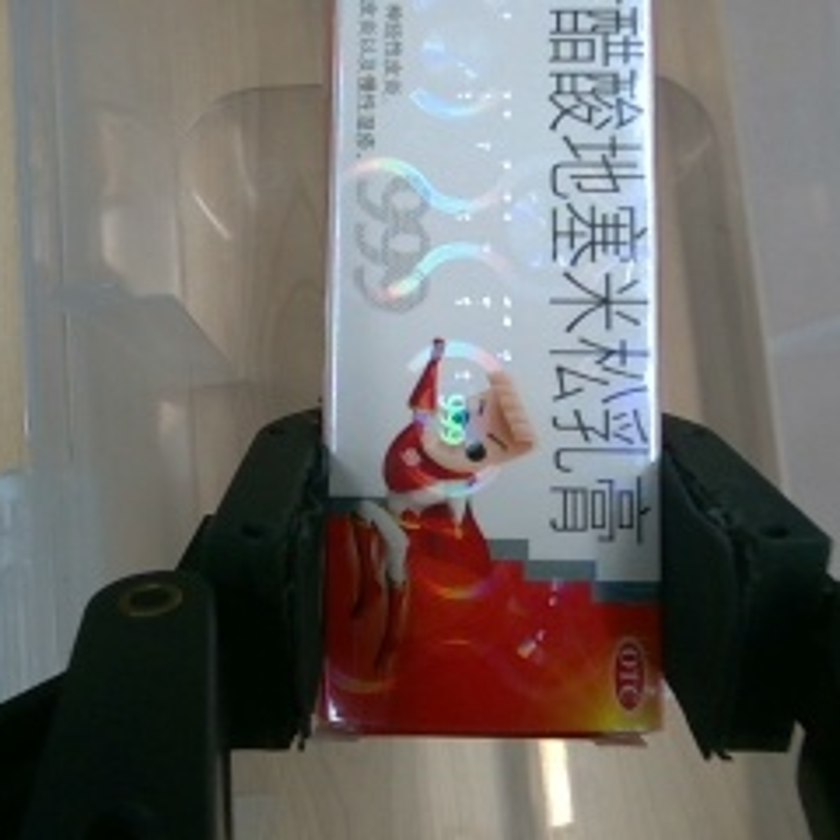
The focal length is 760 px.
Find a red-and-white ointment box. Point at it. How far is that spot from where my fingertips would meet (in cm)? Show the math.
Where the fingertips would meet: at (471, 478), depth: about 11.2 cm
Red-and-white ointment box: at (491, 390), depth: about 9.4 cm
Forward = object depth - fingertip depth = 9.4 - 11.2 = -1.8 cm
Right of the fingertips: about 0.1 cm
Down from the fingertips: about -1.2 cm
Total distance = sqrt(forward^2 + right^2 + down^2) = sqrt((-1.8)^2 + 0.1^2 + (-1.2)^2) = 2.2 cm
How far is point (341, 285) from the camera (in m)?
0.096
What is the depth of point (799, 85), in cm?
25.4
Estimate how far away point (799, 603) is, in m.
0.072
